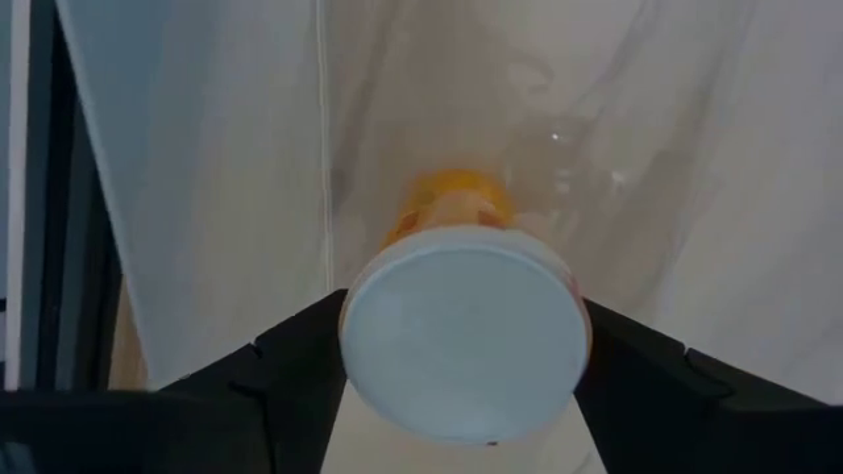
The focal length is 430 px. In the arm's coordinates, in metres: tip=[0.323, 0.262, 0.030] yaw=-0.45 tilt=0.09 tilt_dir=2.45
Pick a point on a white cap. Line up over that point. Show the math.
White cap: at (464, 331)
Where the gripper would land: (464, 315)
Offset right in the picture ≈ 0.000 m
Offset up in the picture ≈ 0.013 m, ignoring height (the point only appears below the landing spot because of the viewpoint)
Picture right, in the arm's axes = (cos(yaw), sin(yaw)) = (cos(-0.45), sin(-0.45)) = (0.900, -0.435)
Picture up, in the arm's axes = (-sin(yaw), cos(yaw)) = (0.435, 0.900)
Move = offset right × picture right + offset up × picture up = 0.000 × (0.900, -0.435) + 0.013 × (0.435, 0.900) = (0.006, 0.012) m
Goal = tip + move = (0.323, 0.262) + (0.006, 0.012) = (0.329, 0.274) m
Length of the move = √(0.006² + 0.012²) = 0.013 m
Lined up to begin with (within 0.02 m)? 0.013 < 0.02, so yes
